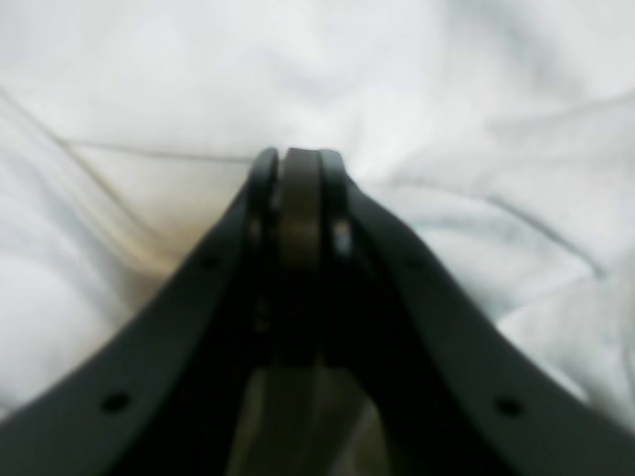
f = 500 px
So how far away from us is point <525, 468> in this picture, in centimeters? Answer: 5 cm.
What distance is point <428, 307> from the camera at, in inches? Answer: 3 in.
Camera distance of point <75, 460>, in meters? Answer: 0.05 m.
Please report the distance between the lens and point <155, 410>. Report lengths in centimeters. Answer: 6 cm.
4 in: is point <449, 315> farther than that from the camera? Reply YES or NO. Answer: NO.
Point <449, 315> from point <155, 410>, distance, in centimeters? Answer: 4 cm.
